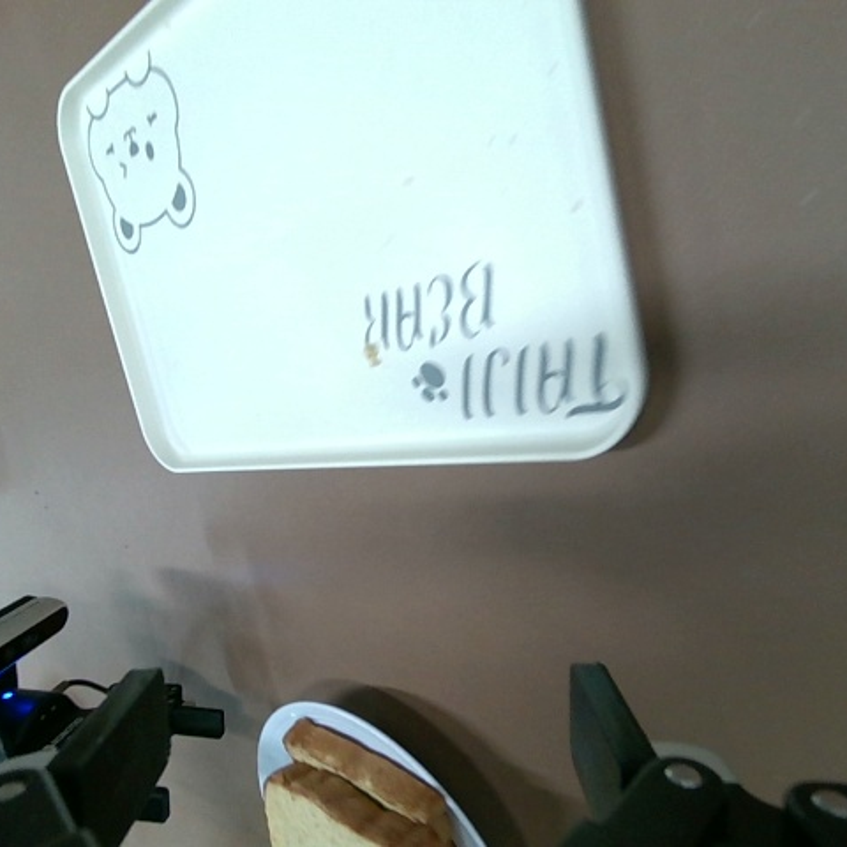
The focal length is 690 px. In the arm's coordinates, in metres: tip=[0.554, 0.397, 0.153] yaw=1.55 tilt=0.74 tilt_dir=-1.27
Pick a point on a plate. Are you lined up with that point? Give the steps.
Plate: at (274, 736)
Going straight down, the gripper lands at: (635, 478)
Offset right in the picture ≈ -0.212 m
Offset up in the picture ≈ -0.234 m
Picture right, in the arm's axes = (cos(yaw), sin(yaw)) = (cos(1.55), sin(1.55)) = (0.021, 1.000)
Picture up, in the arm's axes = (-sin(yaw), cos(yaw)) = (-1.000, 0.021)
Move = offset right × picture right + offset up × picture up = -0.212 × (0.021, 1.000) + (-0.234) × (-1.000, 0.021) = (0.230, -0.217) m
Goal = tip + move = (0.554, 0.397) + (0.230, -0.217) = (0.784, 0.180) m
Length of the move = √(0.230² + (-0.217)²) = 0.316 m
Lined up (within 0.02 m)? 0.316 ≥ 0.02, so no
